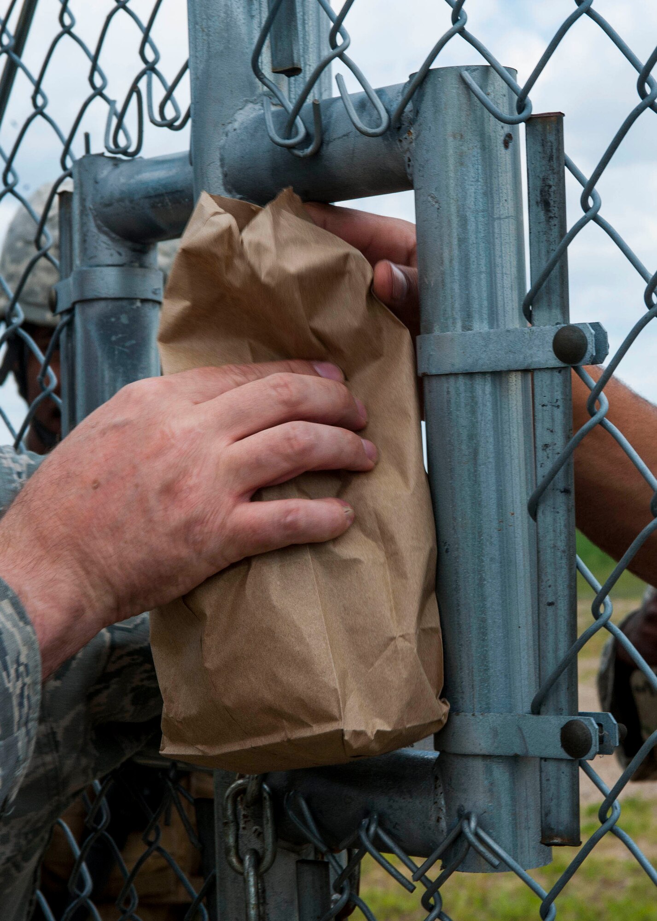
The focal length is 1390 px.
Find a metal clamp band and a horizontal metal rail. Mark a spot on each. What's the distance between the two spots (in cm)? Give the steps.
Metal clamp band: pixel (513, 349), depth: about 61.7 cm
Horizontal metal rail: pixel (258, 169), depth: about 68.7 cm
Difference in the image plane: about 15.0 cm
Depth difference = 68.7 - 61.7 = 7.0 cm
Straight-line distance = sqrt(difference in the image plane^2 + depth difference^2) = sqrt(15.0^2 + 7.0^2) = 16.6 cm
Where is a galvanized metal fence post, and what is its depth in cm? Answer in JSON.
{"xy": [479, 443], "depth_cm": 62.6}
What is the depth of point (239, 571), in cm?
62.9
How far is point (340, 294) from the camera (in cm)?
63.2
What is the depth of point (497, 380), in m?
0.62
